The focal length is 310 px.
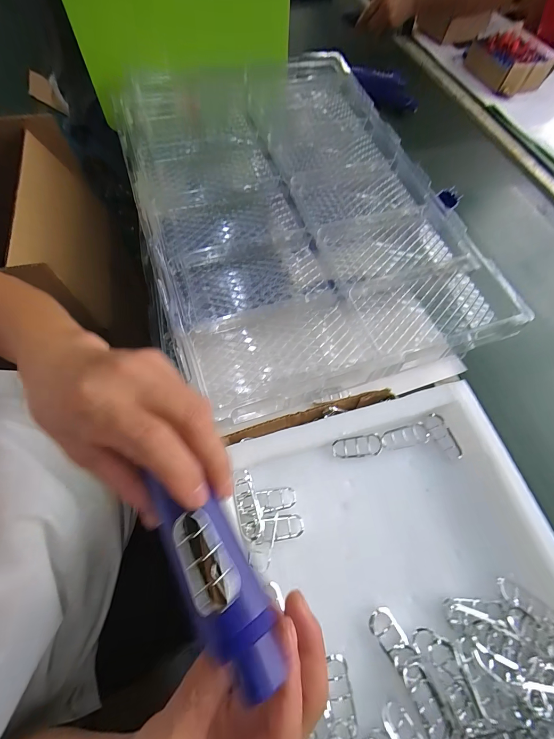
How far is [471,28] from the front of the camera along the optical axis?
79.6 centimetres

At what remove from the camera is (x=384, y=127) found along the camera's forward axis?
0.53 meters

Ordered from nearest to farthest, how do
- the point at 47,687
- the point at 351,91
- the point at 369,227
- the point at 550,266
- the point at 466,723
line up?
1. the point at 466,723
2. the point at 47,687
3. the point at 369,227
4. the point at 351,91
5. the point at 550,266

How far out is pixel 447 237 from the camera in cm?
45.3

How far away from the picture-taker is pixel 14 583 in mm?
251

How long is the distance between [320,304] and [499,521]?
0.29 metres

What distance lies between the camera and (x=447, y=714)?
23.2cm

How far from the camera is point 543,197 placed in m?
0.59

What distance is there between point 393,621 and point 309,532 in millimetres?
95

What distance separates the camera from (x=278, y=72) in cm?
54.0

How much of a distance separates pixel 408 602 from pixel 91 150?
1.50 metres

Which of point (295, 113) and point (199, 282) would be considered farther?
point (295, 113)

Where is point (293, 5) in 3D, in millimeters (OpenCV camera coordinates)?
(50, -1077, 907)

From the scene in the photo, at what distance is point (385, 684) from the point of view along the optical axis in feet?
0.79

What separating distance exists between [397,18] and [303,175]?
2.109 feet

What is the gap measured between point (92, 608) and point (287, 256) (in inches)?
18.82

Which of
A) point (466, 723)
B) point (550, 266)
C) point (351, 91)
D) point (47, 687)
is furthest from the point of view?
point (550, 266)

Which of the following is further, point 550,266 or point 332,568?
point 550,266

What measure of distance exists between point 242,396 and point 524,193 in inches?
27.12

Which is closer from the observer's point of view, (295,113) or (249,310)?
(249,310)

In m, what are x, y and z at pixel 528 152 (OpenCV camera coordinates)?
(0.546, -0.470, 0.665)

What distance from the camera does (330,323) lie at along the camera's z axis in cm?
37.8

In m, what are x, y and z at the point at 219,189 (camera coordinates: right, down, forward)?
(-0.085, -0.267, 0.454)
